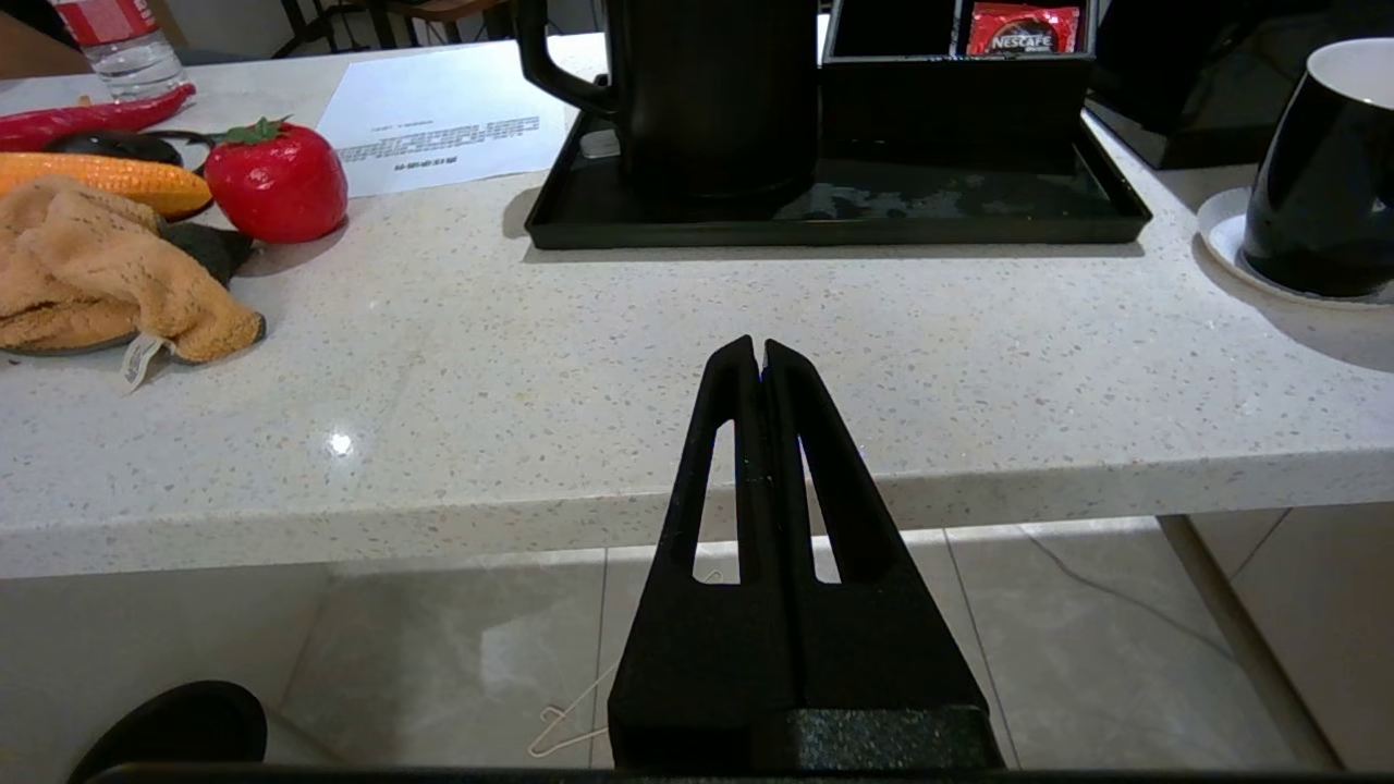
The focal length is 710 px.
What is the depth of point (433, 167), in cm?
52.5
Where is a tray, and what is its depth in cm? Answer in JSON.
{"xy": [893, 197], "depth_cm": 44.3}
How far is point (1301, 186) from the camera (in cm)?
32.4
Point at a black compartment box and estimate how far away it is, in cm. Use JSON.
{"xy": [917, 94], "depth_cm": 45.6}
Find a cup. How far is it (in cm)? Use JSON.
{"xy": [1319, 235], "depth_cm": 32.9}
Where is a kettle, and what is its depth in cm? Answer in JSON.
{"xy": [709, 96], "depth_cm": 40.9}
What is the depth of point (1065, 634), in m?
1.085
